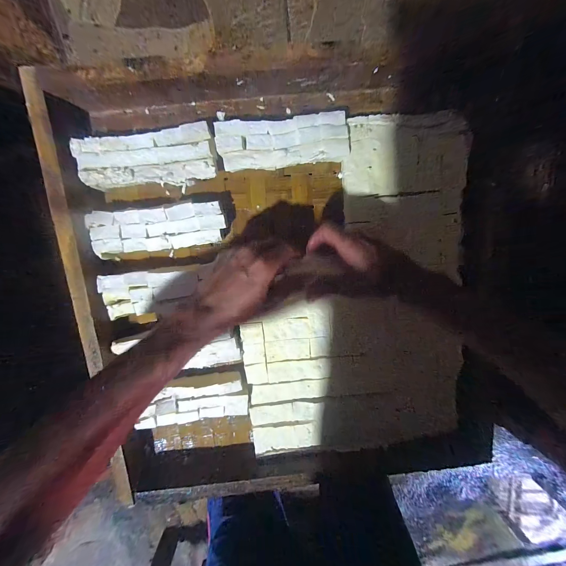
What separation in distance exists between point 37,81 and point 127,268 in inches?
9.24

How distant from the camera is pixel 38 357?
0.526 metres

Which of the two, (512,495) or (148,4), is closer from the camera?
(148,4)

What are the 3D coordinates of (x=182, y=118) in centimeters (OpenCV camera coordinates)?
(-14.0, -23.1, 33.4)

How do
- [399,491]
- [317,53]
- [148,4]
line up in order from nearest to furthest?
[317,53] → [148,4] → [399,491]

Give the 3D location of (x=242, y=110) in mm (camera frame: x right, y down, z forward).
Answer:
(-57, -241, 333)

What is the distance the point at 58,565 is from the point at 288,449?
1.780 meters

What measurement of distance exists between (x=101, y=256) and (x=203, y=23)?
35.5cm

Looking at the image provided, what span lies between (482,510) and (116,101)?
2045 millimetres

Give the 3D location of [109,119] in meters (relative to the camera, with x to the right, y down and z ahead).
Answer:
(-0.241, -0.228, 0.331)

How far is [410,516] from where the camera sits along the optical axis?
1185 millimetres

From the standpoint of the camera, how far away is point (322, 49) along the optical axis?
285mm

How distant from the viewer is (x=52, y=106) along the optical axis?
11.39 inches

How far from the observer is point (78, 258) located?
1.014 feet

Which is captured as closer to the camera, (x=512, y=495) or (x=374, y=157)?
(x=374, y=157)

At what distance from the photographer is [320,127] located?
30.9cm

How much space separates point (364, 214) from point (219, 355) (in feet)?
0.974

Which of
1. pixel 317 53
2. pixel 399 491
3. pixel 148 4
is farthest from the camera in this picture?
pixel 399 491

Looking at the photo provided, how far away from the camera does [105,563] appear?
1.225 metres

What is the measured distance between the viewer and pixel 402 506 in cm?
118.5

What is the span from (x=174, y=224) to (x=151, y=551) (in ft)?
5.631

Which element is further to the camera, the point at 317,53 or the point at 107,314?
the point at 107,314

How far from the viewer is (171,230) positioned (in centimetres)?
32.2
